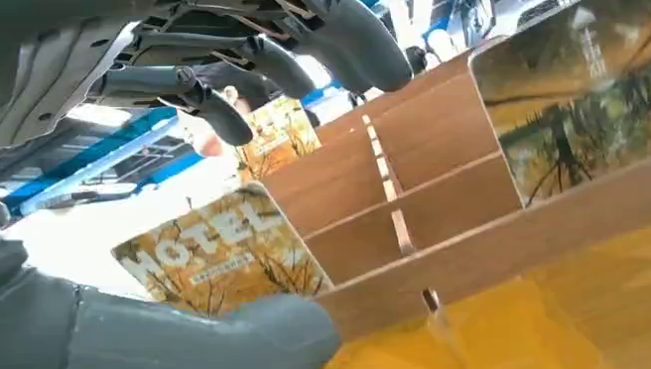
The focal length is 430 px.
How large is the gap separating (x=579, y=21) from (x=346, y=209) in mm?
160

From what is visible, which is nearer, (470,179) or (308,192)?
(470,179)

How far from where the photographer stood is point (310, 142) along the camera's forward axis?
0.253 metres

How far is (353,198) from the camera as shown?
0.245m

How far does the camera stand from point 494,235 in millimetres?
107

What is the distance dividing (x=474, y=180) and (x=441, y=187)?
1.1cm

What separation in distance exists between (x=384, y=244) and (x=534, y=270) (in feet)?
0.184

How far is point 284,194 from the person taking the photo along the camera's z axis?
24.6 centimetres

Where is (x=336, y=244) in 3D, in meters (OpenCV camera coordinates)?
(0.004, 0.022, 0.157)

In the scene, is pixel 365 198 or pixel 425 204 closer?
pixel 425 204

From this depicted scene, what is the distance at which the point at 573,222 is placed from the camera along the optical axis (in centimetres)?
10.4

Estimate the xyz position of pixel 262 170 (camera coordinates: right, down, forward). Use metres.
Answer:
(-0.038, -0.008, 0.252)

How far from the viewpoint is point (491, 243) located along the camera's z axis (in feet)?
0.354

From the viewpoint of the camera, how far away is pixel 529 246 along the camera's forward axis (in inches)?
4.22

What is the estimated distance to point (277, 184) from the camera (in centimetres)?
24.5

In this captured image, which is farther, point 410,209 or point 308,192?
point 308,192

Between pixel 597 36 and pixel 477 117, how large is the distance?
13.9cm

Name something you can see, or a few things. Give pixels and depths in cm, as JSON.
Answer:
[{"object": "box", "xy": [509, 240], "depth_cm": 10.7}]
